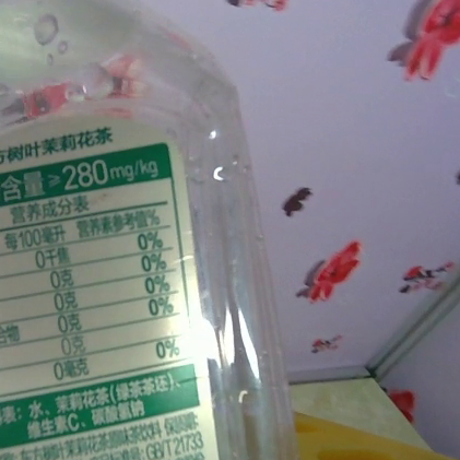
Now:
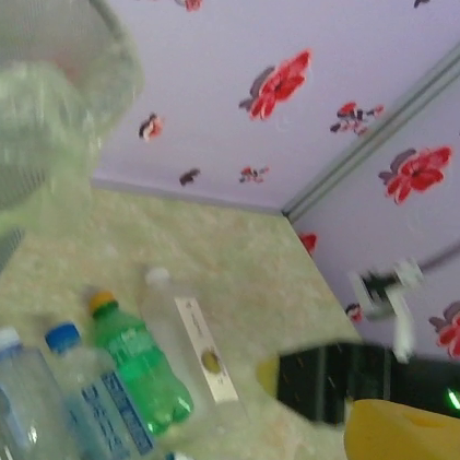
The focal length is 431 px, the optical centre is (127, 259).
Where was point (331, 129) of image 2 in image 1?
[401, 291]
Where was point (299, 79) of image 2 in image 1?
[354, 262]
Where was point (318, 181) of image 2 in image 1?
[400, 336]
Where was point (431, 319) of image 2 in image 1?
out of view
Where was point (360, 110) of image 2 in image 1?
[427, 270]
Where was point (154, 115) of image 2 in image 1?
hidden
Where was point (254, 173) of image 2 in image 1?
[326, 343]
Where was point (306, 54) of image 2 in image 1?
[355, 243]
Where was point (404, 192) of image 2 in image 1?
out of view
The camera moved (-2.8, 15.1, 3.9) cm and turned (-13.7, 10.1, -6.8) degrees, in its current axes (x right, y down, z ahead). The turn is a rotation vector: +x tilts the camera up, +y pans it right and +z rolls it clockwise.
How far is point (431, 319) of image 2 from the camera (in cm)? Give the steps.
Same point in image 1: out of view, so can't triangulate
Depth ≈ 72.2 cm
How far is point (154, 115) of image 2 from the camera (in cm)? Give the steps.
Same point in image 1: hidden, so can't triangulate
Depth ≈ 61.4 cm
